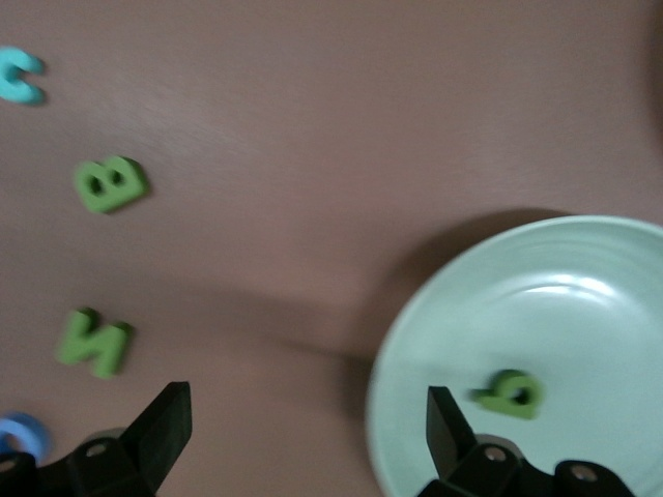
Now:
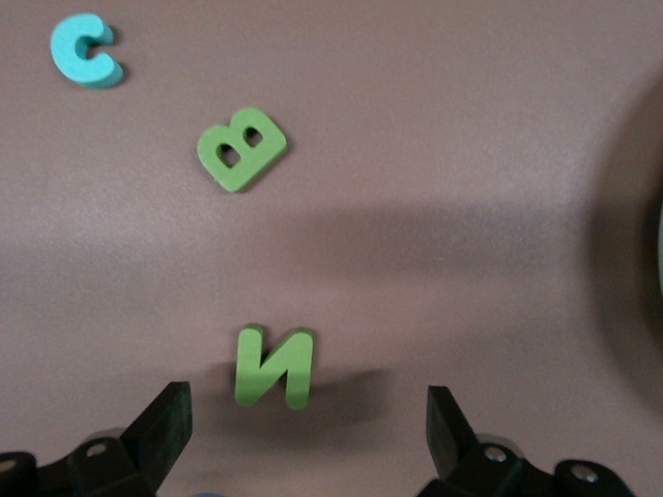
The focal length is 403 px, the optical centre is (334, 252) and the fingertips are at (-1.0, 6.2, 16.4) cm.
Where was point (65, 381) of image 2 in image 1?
out of view
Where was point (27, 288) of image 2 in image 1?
out of view
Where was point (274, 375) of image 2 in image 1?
[90, 350]
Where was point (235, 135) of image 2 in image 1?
[105, 174]
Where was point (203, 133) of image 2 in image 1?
[82, 165]
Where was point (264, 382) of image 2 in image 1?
[81, 352]
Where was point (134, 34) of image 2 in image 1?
[56, 69]
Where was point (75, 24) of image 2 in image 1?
[7, 54]
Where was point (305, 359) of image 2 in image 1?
[116, 346]
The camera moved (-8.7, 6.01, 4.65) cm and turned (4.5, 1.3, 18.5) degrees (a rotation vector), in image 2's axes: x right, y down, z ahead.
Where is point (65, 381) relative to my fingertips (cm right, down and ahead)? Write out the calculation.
Same point in image 1: out of view, so can't triangulate
Depth by eye ≈ 16.5 cm
Right of the camera ≈ -11.2 cm
Down from the camera ≈ 5.3 cm
From the fingertips = (right, down, depth) - fingertips = (-11.2, 5.3, 16.5) - (-1.0, 6.2, 16.4) = (-10.2, -0.9, 0.1) cm
Is that point where the fingertips would close? no
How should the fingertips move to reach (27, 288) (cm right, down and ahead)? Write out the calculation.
Same point in image 1: out of view, so can't triangulate
Depth by eye ≈ 16.2 cm
Right of the camera ≈ -12.5 cm
Down from the camera ≈ 1.4 cm
From the fingertips = (right, down, depth) - fingertips = (-12.5, 1.4, 16.2) - (-1.0, 6.2, 16.4) = (-11.5, -4.8, -0.2) cm
Is that point where the fingertips would close? no
